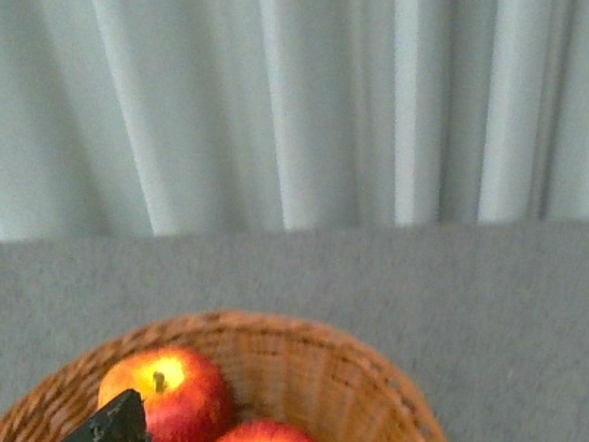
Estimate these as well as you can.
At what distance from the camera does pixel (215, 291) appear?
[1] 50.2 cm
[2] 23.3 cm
1
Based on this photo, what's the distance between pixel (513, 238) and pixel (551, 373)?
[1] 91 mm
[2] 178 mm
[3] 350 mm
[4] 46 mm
2
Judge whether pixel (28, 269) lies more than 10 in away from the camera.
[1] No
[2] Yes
2
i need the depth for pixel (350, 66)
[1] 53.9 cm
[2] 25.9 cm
1
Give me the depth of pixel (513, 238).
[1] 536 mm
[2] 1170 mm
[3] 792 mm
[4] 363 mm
1
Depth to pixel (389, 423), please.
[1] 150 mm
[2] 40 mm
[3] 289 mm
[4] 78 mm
3
